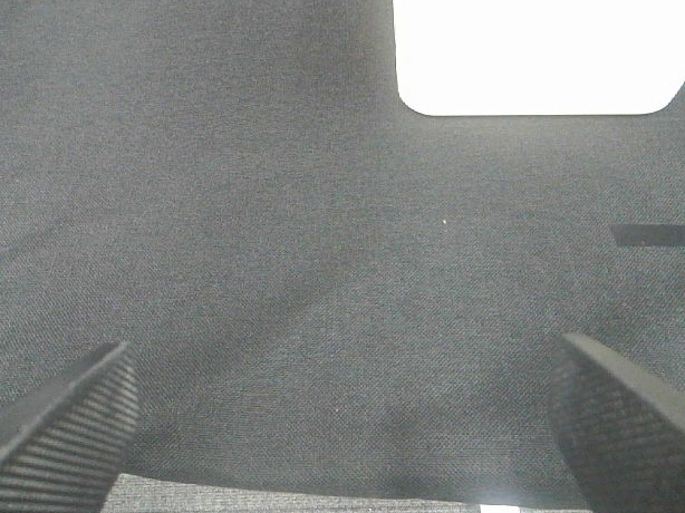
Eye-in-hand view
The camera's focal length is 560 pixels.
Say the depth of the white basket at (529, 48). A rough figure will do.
roughly 37cm

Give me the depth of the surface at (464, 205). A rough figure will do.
roughly 39cm

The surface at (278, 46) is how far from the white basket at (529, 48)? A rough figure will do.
roughly 22cm

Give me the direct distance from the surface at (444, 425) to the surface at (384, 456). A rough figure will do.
roughly 4cm

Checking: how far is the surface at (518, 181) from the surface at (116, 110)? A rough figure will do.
roughly 32cm

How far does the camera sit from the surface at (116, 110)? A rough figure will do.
roughly 45cm

